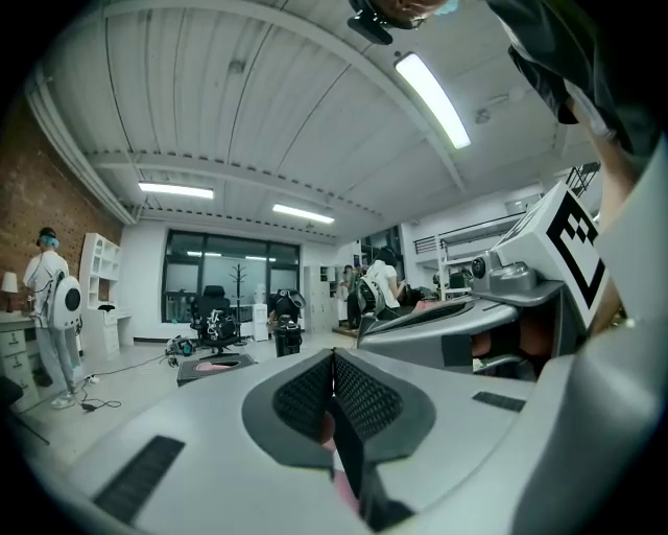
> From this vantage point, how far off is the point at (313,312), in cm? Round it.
400
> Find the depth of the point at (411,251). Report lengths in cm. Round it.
445
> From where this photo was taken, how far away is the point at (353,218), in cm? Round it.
377
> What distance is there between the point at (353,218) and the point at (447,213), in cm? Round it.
259
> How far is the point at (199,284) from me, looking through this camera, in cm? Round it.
311
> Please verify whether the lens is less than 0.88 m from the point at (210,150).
No.
